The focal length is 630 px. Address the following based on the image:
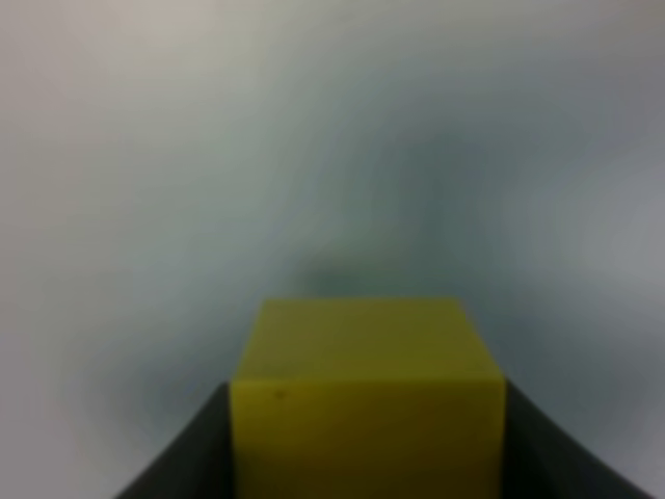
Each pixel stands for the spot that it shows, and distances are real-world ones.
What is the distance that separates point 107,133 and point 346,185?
2.47 inches

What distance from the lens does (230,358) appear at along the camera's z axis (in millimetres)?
182

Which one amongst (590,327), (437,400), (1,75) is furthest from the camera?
(590,327)

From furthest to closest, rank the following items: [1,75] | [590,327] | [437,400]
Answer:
[590,327] → [1,75] → [437,400]

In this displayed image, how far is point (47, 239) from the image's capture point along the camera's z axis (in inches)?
6.60

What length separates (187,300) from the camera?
17.6cm

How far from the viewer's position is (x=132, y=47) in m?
0.157

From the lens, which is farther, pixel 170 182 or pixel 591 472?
pixel 170 182

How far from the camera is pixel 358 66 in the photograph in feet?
0.536

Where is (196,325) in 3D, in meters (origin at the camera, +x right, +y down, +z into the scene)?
(-0.039, 0.021, 0.179)

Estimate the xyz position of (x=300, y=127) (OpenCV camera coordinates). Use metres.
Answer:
(-0.009, -0.032, 0.166)

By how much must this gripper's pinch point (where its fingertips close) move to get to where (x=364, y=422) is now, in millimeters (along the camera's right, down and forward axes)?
(2, -4, -25)

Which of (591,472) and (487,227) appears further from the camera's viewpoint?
(487,227)

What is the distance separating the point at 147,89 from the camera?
6.29 inches

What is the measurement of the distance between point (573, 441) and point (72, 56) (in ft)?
0.460

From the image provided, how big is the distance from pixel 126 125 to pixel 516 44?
10.2 cm

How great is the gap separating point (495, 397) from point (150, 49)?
11.8 centimetres

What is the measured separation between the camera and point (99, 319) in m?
0.175

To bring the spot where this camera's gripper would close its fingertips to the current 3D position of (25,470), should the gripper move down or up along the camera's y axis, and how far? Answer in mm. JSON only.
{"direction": "down", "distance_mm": 33}

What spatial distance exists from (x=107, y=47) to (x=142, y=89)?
0.013m

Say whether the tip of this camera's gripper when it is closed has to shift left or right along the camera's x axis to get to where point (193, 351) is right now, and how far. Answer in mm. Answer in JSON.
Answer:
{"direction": "left", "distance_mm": 43}

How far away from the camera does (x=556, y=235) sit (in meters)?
0.181

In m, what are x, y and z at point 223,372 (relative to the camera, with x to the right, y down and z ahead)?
(-0.032, 0.035, 0.183)

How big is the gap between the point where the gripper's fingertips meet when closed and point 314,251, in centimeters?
6.4

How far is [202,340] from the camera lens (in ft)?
0.592

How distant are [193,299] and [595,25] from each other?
129mm
